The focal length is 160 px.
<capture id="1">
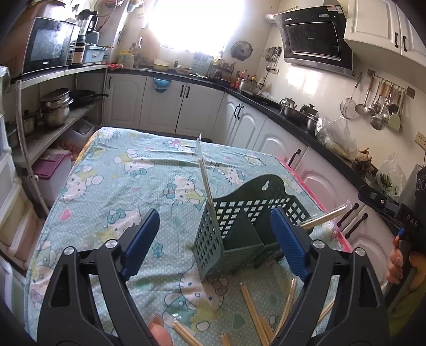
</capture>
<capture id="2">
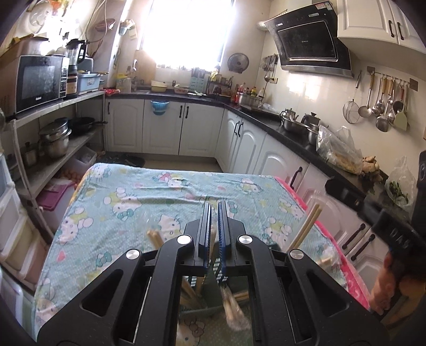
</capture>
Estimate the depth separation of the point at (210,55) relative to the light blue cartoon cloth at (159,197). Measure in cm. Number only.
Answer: 138.4
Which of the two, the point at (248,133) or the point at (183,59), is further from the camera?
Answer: point at (183,59)
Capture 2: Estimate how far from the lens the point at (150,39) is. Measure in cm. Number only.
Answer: 153.8
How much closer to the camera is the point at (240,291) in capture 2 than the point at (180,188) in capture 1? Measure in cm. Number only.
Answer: 19.2
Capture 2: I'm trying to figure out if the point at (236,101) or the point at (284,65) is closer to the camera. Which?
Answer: point at (284,65)
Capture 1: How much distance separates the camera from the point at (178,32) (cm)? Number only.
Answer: 154.3
